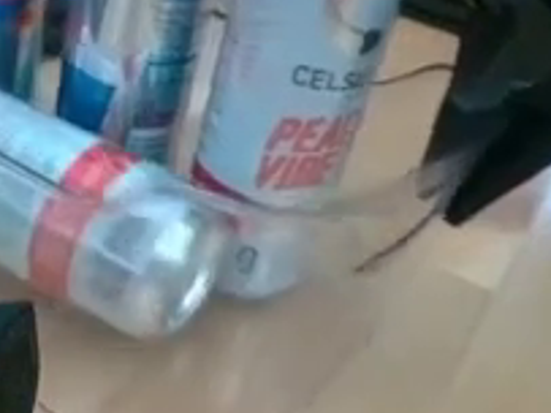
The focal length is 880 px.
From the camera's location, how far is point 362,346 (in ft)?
1.205

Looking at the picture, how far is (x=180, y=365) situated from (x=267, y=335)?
0.142ft

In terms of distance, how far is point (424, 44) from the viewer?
0.717 m

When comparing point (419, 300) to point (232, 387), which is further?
point (419, 300)

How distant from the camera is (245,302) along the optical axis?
1.231 ft

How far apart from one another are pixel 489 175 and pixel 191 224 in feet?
0.348

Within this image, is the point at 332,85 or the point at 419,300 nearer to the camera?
the point at 332,85

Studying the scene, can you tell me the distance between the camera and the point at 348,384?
1.132 ft

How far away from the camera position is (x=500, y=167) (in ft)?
1.019

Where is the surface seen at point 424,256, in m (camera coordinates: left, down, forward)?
(-0.074, 0.025, 0.441)

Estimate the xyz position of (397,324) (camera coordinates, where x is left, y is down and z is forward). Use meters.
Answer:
(-0.053, 0.051, 0.386)

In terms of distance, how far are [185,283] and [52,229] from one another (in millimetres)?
49

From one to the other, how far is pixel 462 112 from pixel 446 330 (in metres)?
0.119

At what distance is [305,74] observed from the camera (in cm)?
30.2

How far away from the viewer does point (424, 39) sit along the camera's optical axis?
2.397 feet

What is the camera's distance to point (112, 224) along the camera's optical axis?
11.42 inches
